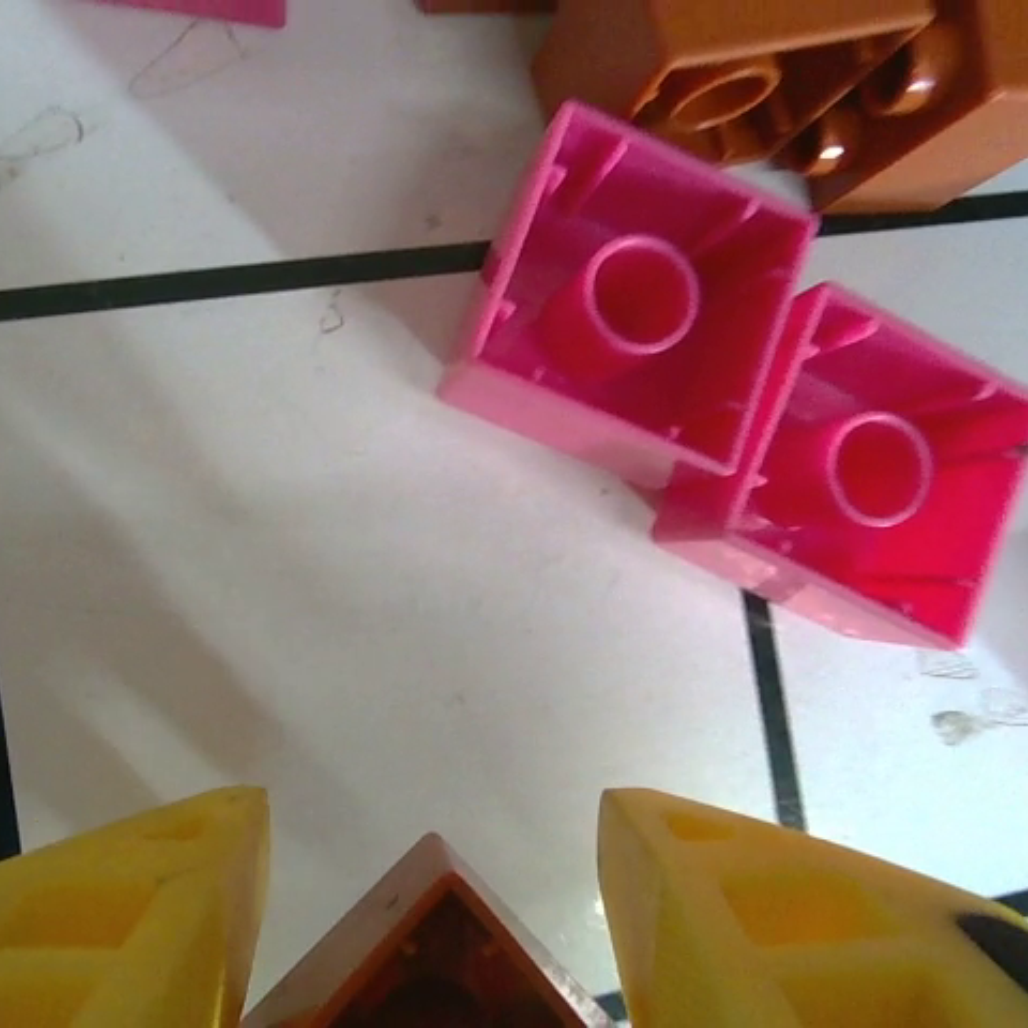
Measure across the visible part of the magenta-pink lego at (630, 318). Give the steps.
Real size ≈ 3.5 cm
Edges: (572, 454), (699, 161)
Size in the image = √((699 - 572)² + (454 - 161)²) = 319 px
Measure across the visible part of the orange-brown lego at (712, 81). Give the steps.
Real size ≈ 3.8 cm
Edges: (536, 81), (857, 81)
Size in the image = 857 - 536 = 321 px
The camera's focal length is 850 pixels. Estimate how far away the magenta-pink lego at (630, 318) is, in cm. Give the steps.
Distance from the camera = focal length × real size / size in the image = 850 × 3.5 / 319 = 9.3 cm
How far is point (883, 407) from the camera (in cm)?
10.5
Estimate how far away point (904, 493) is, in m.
0.10
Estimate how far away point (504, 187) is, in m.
0.11
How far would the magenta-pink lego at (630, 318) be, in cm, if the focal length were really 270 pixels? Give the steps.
Distance from the camera = focal length × real size / size in the image = 270 × 3.5 / 319 = 3.0 cm
